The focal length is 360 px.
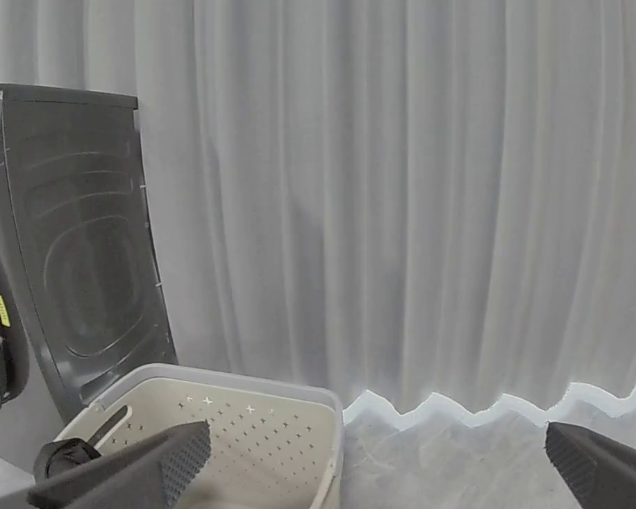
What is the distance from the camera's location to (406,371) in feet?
2.772

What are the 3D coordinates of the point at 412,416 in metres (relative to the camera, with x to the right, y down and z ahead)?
(0.246, 0.442, 0.912)

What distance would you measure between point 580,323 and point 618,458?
0.883 m

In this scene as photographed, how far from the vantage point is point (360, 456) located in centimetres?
80.5

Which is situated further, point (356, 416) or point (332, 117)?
point (356, 416)

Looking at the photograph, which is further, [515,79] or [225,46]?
[225,46]

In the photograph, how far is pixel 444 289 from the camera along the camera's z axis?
0.809 m

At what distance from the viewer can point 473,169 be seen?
72.3 centimetres

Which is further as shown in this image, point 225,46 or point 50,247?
point 225,46

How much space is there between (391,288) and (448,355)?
0.238 metres

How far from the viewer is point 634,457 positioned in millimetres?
60

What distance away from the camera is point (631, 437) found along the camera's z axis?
2.199 feet

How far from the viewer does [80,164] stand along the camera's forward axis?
641 mm

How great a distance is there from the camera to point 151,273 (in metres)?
0.880

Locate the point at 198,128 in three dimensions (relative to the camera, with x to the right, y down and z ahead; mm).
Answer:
(-298, -306, 853)

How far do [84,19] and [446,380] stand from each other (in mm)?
1462

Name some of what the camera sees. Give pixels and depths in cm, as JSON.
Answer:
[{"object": "basket", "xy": [257, 451], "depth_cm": 60.5}]

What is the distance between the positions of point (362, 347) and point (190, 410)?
1.448 feet
